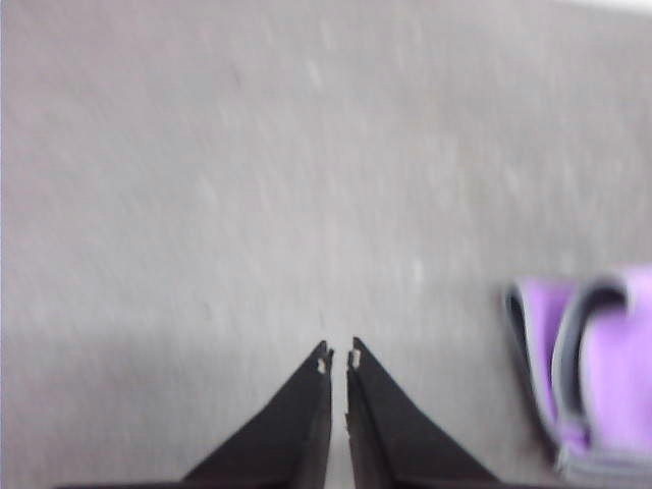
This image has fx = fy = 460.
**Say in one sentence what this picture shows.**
A blurry view from above of a plain grey-brown surface, with dark gripper fingers at the bottom and a purple and grey folded item at the right.

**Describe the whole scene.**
A mostly bare, greyish-brown surface with faint pale streaks fills the view. Two dark, pointed gripper fingers come in from the bottom edge and nearly meet at their tips. A soft-looking purple item with grey edging lies to the right, partly cut off by the frame.

**distance from camera to pixel (x=148, y=223)?**
In camera coordinates, pixel (x=148, y=223) has a depth of 334 millimeters.

**Camera-wise, pixel (x=467, y=46) or the cloth at (x=596, y=377), which is closer?**
For pixel (x=467, y=46) versus the cloth at (x=596, y=377), closer to the camera is the cloth at (x=596, y=377).

**What's the z-distance of pixel (x=198, y=455) from the camera?**
In this image, the depth of pixel (x=198, y=455) is roughly 249 millimeters.

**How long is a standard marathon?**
About 42.2 kilometres

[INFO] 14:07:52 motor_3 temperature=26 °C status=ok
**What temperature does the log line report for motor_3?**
The log line reports 26 °C for motor_3.

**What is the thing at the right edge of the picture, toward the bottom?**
A folded purple and grey cloth-like item

**Say the depth of pixel (x=621, y=49).**
Pixel (x=621, y=49) appears at a camera distance of 649 millimeters.

